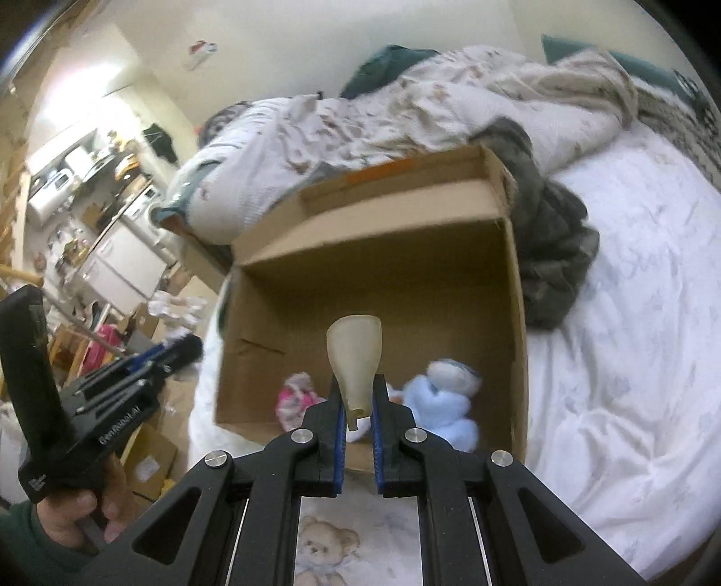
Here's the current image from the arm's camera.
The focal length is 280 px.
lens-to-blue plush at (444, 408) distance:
20.0 cm.
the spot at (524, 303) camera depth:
24.5 cm.
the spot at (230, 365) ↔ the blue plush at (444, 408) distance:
22.4 cm.
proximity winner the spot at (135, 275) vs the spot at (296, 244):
The spot at (296, 244).
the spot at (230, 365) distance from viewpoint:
28.1 cm.
